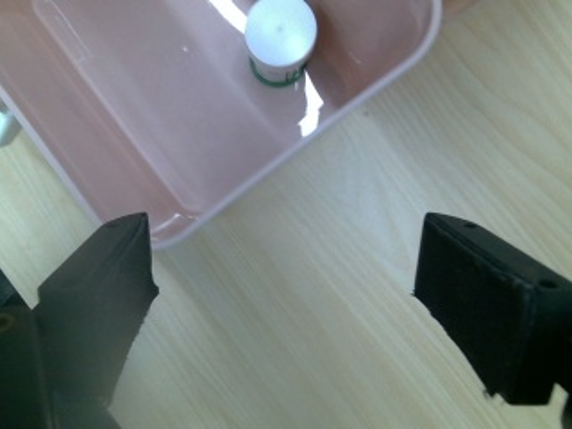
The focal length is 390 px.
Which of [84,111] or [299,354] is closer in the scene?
[84,111]

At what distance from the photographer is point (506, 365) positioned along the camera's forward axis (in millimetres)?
75

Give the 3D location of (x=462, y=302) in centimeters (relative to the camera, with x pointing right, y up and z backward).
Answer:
(3.7, -1.9, -8.7)

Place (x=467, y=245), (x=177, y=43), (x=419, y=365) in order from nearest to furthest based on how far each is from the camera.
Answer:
1. (x=467, y=245)
2. (x=177, y=43)
3. (x=419, y=365)

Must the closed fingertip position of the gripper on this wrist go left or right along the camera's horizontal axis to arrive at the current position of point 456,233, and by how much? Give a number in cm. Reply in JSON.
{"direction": "right", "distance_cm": 3.9}

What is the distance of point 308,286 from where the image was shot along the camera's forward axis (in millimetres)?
282

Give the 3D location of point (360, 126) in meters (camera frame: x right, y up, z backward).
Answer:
(0.051, 0.062, -0.276)

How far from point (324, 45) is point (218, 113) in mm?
86

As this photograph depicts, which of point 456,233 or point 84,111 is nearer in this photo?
point 456,233

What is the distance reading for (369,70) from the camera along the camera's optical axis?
26.1cm

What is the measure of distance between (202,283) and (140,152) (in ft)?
0.34

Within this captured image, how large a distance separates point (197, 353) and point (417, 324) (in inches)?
6.32

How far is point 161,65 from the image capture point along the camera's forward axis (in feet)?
0.87

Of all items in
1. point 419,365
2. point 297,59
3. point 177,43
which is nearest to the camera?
point 297,59

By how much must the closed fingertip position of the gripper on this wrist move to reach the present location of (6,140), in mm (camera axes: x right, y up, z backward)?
(-127, 41, -54)

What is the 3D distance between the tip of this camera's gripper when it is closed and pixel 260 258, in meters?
0.17

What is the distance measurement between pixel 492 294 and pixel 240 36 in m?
0.25

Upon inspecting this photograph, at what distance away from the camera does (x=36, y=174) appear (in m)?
0.27

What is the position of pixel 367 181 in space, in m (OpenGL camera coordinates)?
(0.056, 0.023, -0.279)

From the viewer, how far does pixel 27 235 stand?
26.8 centimetres

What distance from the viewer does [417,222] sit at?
28.3 centimetres

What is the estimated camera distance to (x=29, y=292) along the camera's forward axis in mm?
271

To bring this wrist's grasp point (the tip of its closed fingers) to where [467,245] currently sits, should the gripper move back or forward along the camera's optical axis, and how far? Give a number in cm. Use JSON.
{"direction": "back", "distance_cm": 2.8}

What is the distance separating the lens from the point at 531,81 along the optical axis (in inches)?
11.06

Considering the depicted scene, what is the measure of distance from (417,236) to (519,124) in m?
0.10

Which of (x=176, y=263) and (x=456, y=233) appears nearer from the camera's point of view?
(x=456, y=233)

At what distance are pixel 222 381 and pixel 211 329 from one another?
0.131 feet
